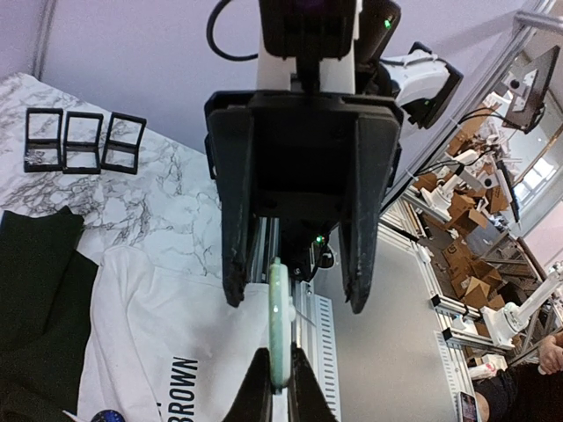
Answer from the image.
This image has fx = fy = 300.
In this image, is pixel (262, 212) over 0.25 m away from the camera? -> no
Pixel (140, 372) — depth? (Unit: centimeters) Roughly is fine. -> 25 cm.
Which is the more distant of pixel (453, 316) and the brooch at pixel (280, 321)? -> Pixel (453, 316), I'd say.
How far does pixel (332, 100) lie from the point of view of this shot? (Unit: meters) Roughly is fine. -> 0.14 m.
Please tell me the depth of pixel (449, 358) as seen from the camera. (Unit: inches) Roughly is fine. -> Roughly 23 in from the viewpoint.
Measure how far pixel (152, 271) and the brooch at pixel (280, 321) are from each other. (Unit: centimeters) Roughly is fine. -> 36 cm
